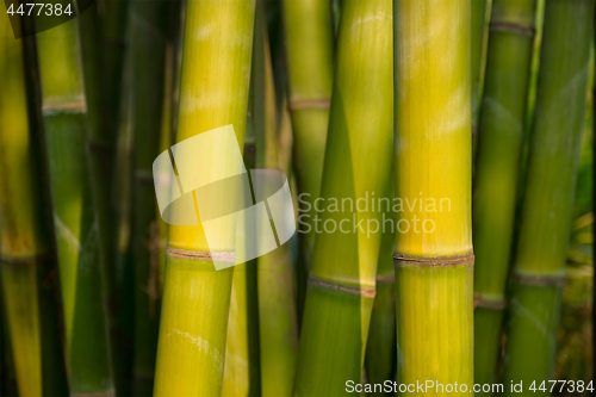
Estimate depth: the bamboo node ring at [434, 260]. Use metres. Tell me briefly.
The range from the camera to the bamboo node ring at [434, 260] is 0.594 m.
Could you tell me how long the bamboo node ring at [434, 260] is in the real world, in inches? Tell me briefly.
In real life, the bamboo node ring at [434, 260] is about 2.8 in long.
